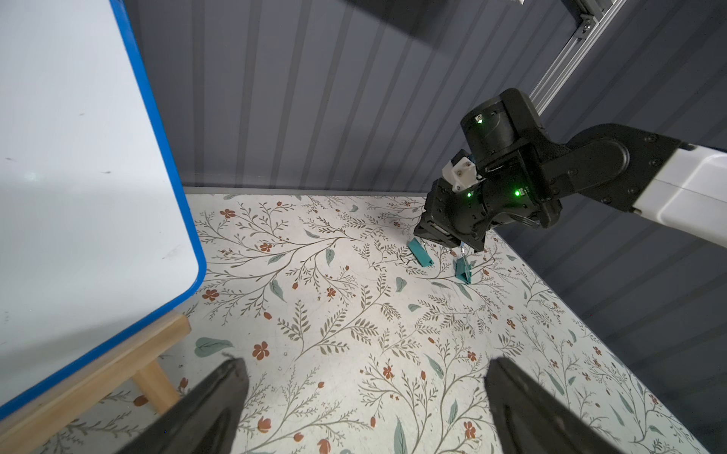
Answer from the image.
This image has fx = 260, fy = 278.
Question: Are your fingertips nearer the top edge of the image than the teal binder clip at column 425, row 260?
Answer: no

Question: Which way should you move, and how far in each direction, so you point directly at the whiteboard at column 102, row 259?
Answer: 0.143 m to the left, 0.010 m up

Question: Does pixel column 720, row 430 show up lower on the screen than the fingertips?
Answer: yes

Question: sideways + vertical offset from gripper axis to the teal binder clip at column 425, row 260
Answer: 0.109 m to the right, 0.166 m down

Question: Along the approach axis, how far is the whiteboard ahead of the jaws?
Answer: 0.054 m

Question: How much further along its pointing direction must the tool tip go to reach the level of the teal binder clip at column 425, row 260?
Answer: 0.313 m

